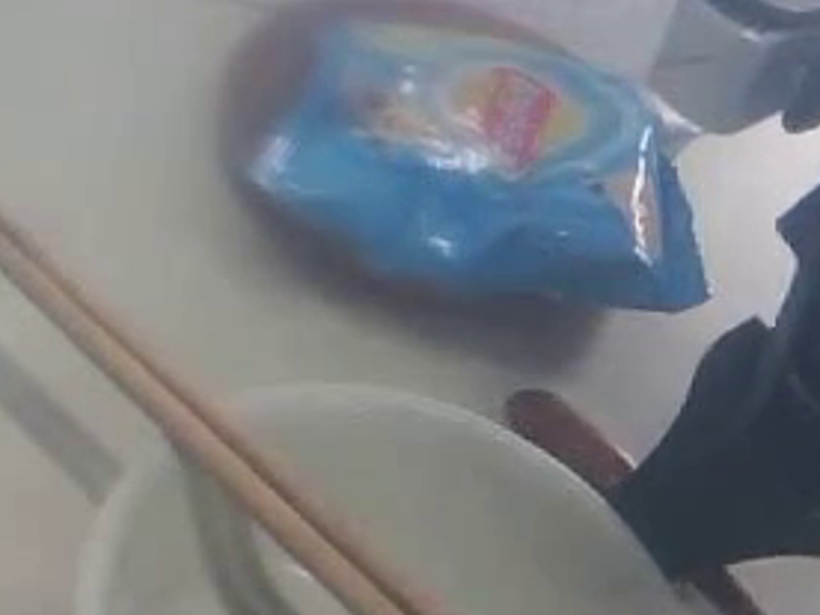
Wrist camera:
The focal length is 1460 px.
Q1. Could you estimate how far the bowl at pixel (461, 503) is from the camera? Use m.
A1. Around 0.366 m.

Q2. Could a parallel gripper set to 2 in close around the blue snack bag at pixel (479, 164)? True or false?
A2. false

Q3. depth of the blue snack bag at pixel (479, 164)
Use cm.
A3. Roughly 42.5 cm from the viewpoint.

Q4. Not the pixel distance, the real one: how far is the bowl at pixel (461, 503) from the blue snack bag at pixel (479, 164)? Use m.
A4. 0.111 m

